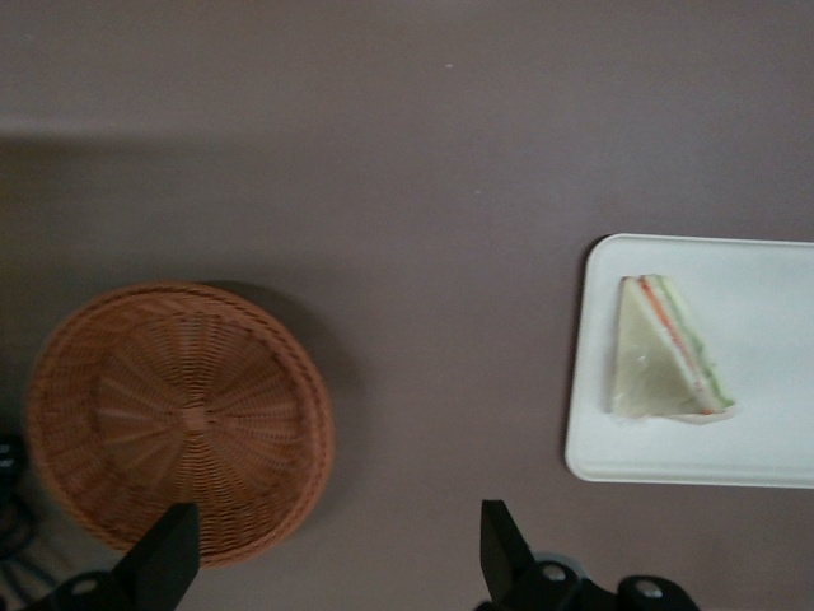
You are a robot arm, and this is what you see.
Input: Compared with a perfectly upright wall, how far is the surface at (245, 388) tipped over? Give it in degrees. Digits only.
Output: 89
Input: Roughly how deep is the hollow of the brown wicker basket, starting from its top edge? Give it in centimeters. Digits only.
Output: 4.2
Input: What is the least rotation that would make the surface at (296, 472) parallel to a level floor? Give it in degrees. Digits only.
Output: 51
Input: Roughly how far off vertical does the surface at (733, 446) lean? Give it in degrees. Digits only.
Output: 89
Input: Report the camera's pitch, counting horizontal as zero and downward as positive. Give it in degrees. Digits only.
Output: 81
